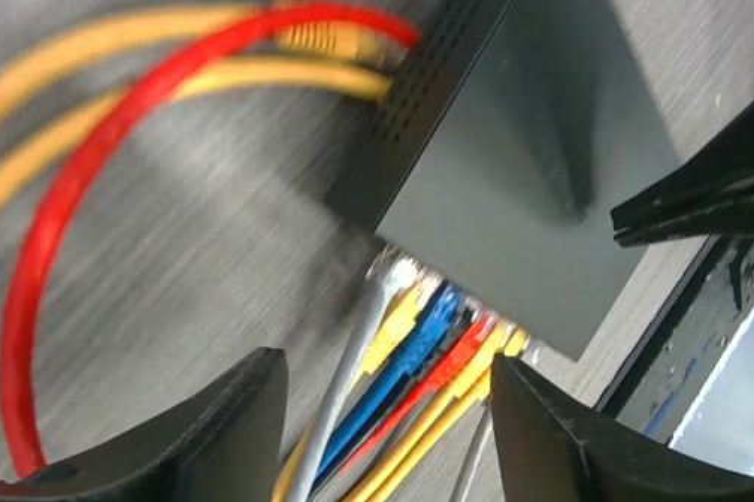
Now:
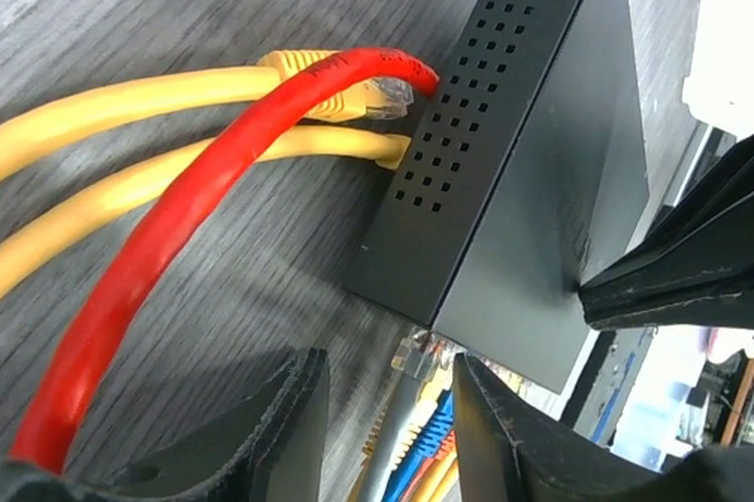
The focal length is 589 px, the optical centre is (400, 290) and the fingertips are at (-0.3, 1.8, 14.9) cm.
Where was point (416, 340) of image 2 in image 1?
[388, 257]
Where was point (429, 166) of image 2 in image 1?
[398, 106]
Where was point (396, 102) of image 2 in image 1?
[387, 49]
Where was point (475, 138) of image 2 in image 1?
[433, 85]
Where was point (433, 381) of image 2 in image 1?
[408, 298]
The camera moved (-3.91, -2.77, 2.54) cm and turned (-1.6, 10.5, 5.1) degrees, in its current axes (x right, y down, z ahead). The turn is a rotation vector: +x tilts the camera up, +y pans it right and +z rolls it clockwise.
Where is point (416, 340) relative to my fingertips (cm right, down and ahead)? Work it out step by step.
Match in image 1: (388, 257)
Lens distortion: small
Without the rotation = (388, 257) rotated by (1.6, -10.5, -5.1) degrees = (275, 246)
Parallax in x = 275 − 416 = -141 px
Pixels from centre = 275 − 400 = -125 px
Depth = (focal length × move right − pixels from centre × move ahead) / parallax = (589 × (-3.91) − (-125) × 2.54) / (-141) = (-2302.99 − (-317.5)) / (-141) = -1985.49 / (-141) = 14.1 cm
Right of the camera = (x − centre x) × depth / focal length = (416 − 400) × 14.1 / 589 = 0.4 cm
Down from the camera = (y − centre y) × depth / focal length = (340 − 290) × 14.1 / 589 = 1.2 cm
Offset = (right, down, depth) − fingertips = (0.4, 1.2, 14.1) − (-0.3, 1.8, 14.9) = (0.7, -0.6, -0.8) cm
Between the fingers? maybe
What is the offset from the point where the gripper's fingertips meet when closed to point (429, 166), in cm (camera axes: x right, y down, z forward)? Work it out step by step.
Match in image 1: (398, 106)
Lens distortion: small
Without the rotation = (398, 106) rotated by (1.6, -10.5, -5.1) degrees = (271, 90)
Parallax in x = 271 − 429 = -158 px
Pixels from centre = 271 − 400 = -129 px
Depth = (focal length × move right − pixels from centre × move ahead) / parallax = (589 × (-3.91) − (-129) × 2.54) / (-158) = (-2302.99 − (-327.66)) / (-158) = -1975.33 / (-158) = 12.5 cm
Right of the camera = (x − centre x) × depth / focal length = (429 − 400) × 12.5 / 589 = 0.6 cm
Down from the camera = (y − centre y) × depth / focal length = (166 − 290) × 12.5 / 589 = -2.6 cm
Offset = (right, down, depth) − fingertips = (0.6, -2.6, 12.5) − (-0.3, 1.8, 14.9) = (0.9, -4.4, -2.4) cm
Between the fingers? no
